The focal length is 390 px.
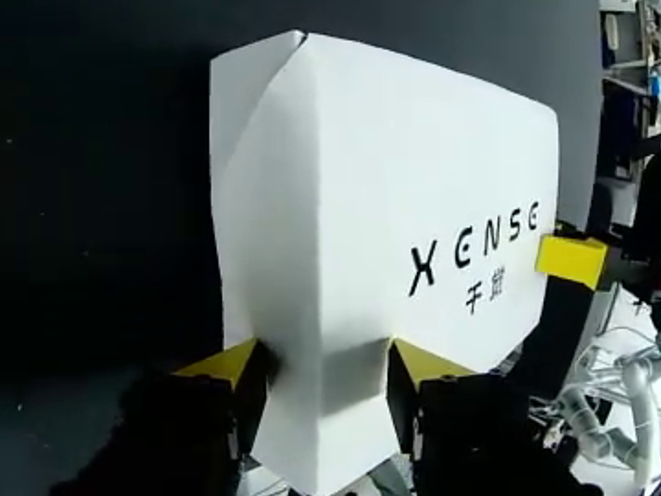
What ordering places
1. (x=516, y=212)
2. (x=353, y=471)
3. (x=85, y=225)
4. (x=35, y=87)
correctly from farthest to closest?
(x=516, y=212) > (x=353, y=471) > (x=85, y=225) > (x=35, y=87)

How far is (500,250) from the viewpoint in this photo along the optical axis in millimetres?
162

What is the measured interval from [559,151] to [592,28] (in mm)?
276

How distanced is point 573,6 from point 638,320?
3903mm

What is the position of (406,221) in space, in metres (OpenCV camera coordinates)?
(0.022, -0.007, 0.108)

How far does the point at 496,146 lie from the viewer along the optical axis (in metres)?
0.143

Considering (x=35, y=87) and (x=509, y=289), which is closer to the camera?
(x=35, y=87)

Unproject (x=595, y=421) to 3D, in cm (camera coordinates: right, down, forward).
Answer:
(116.5, 81.1, 130.5)

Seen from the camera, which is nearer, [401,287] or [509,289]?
[401,287]

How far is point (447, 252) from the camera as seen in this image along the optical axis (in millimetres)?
126

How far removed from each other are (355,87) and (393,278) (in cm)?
5.3

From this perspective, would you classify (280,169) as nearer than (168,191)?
Yes

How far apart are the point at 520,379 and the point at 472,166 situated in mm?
1358

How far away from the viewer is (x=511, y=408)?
2.86 inches

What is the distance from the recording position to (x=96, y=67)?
0.085 meters

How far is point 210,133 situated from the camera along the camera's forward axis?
0.106 metres

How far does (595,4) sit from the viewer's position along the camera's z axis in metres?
0.432

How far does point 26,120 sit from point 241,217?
0.223 feet

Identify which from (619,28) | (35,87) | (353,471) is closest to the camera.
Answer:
(35,87)

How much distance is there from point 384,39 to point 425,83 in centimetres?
6.7

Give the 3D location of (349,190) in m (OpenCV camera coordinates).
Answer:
(0.005, -0.014, 0.092)

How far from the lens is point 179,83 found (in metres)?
0.103

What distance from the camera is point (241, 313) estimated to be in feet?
0.380
